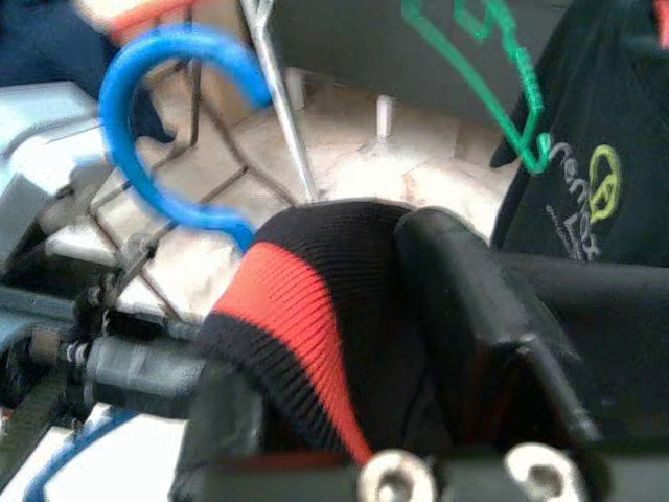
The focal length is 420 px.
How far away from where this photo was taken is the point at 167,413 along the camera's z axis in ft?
0.477

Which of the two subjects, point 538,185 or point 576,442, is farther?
point 538,185

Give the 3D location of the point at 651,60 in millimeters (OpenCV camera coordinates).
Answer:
(265, -155, 353)

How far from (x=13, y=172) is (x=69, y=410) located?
0.301 feet

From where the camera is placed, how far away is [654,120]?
1.195 ft

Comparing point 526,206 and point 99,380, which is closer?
point 99,380

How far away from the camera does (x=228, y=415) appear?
0.070 metres

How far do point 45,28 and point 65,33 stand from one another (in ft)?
0.068

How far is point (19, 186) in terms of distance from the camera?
4.44 inches

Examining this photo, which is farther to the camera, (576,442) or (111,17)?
(111,17)

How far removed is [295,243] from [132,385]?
100mm

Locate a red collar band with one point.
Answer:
(298, 303)

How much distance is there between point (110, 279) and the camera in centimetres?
15.8

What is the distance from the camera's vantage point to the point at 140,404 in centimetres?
14.4

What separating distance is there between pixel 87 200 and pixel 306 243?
100 millimetres

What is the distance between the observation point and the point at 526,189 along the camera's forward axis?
59.7 cm

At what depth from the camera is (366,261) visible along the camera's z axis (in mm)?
86

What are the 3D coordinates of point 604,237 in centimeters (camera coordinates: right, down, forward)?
(28.6, -0.8, 44.6)
